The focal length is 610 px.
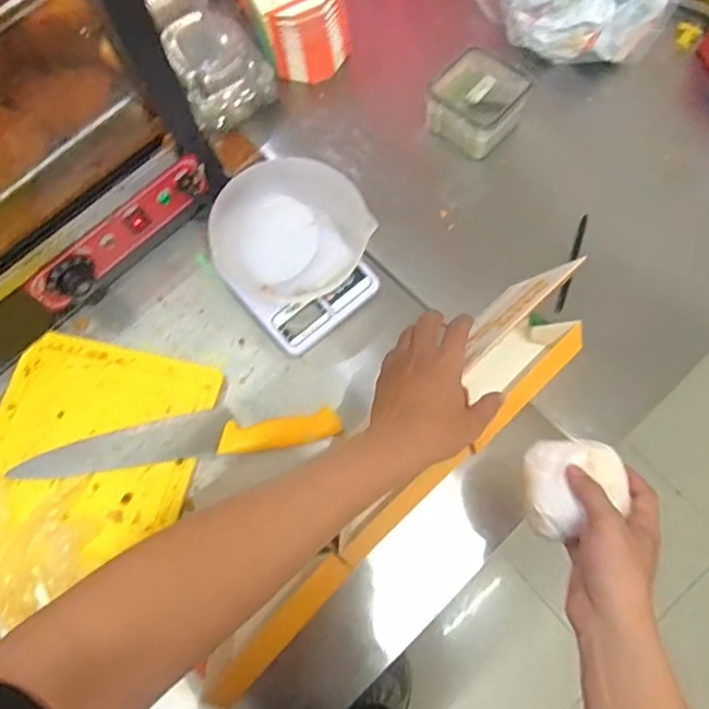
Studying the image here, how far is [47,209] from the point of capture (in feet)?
2.09

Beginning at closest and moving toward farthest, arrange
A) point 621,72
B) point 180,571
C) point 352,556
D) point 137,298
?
point 180,571, point 352,556, point 137,298, point 621,72

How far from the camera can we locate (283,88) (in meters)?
0.85

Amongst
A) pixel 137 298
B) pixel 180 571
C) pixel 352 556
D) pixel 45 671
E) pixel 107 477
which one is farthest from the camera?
pixel 137 298

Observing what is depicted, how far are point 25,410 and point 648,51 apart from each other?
0.90m

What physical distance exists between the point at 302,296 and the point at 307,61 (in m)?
0.34

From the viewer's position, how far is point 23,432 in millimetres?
683

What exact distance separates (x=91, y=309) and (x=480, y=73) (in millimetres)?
563

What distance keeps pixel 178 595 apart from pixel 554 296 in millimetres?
534

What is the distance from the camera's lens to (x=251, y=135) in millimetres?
817

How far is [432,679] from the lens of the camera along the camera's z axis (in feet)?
4.18

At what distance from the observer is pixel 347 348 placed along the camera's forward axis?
71.8cm

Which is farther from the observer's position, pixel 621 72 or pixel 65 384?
pixel 621 72

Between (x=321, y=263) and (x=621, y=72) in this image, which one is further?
(x=621, y=72)

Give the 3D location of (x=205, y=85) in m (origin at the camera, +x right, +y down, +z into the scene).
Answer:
(-0.184, -0.333, 0.752)

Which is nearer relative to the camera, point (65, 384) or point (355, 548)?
point (355, 548)

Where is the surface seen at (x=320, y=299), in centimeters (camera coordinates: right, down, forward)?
(-4.0, -6.4, 70.5)

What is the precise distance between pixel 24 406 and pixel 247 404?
0.837 ft

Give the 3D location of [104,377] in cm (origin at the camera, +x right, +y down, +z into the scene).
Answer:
(-28.8, 2.7, 69.9)

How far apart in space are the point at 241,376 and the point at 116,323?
0.17m

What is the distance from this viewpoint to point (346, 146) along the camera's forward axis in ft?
2.68

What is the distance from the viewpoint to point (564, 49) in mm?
773

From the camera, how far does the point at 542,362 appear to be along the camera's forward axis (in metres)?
0.66
